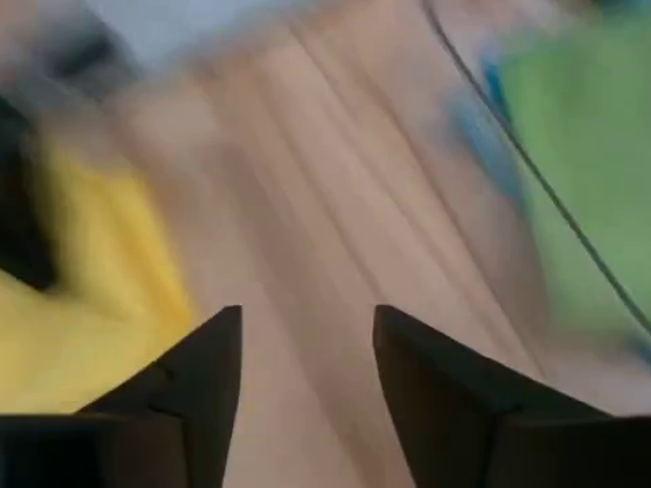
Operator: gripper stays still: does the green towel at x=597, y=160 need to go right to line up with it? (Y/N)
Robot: N
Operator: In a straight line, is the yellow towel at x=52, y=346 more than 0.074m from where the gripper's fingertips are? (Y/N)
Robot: Y
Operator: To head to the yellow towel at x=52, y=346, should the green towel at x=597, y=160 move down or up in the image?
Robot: Down
